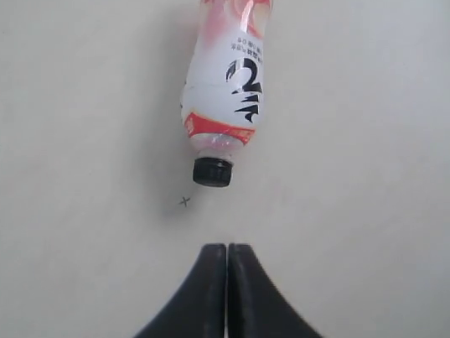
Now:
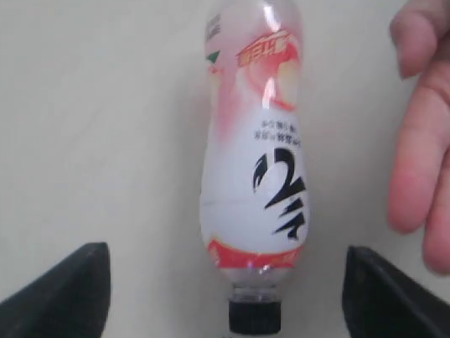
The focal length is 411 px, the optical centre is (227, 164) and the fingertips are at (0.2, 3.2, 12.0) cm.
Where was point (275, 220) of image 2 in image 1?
[238, 102]
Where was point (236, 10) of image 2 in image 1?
out of view
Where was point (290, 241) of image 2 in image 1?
[246, 121]
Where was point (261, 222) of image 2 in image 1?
[228, 102]
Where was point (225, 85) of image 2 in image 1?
[214, 10]
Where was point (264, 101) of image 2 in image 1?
[241, 24]
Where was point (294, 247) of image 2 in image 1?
[248, 126]
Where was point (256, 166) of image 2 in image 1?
[230, 65]
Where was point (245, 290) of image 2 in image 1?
[209, 153]
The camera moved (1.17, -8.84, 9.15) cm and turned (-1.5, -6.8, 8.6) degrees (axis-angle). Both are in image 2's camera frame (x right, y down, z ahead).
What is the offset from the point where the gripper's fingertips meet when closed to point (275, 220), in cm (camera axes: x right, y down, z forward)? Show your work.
Same point in image 1: (238, 102)
Lens distortion: small
With the camera's turn undone = (238, 102) rotated by (1.5, 6.8, -8.6) degrees = (277, 86)
Shift in y = 86 - 220 = -134 px
Pixels from centre = 86 - 164 = -78 px
Depth = (focal length * move down - pixels from centre * move ahead) / shift = (411 * (-8.84) - (-78) * 9.15) / (-134) = (-3633.24 - (-713.7)) / (-134) = -2919.54 / (-134) = 21.8 cm
Right of the camera = (x - centre x) * depth / focal length = (275 - 227) * 21.8 / 411 = 2.5 cm
Down from the camera = (y - centre y) * depth / focal length = (220 - 164) * 21.8 / 411 = 3.0 cm
Offset = (right, down, depth) - fingertips = (2.5, 3.0, 21.8) - (0.2, 3.2, 12.0) = (2.3, -0.2, 9.8) cm
Between the fingers? no
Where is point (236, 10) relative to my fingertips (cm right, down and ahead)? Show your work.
Same point in image 1: out of view, so can't triangulate
Depth ~ 24.9 cm
Right of the camera = (x - centre x) * depth / focal length = (236 - 227) * 24.9 / 411 = 0.5 cm
Down from the camera = (y - centre y) * depth / focal length = (10 - 164) * 24.9 / 411 = -9.3 cm
Offset = (right, down, depth) - fingertips = (0.5, -9.3, 24.9) - (0.2, 3.2, 12.0) = (0.3, -12.5, 12.9) cm
Between the fingers? no
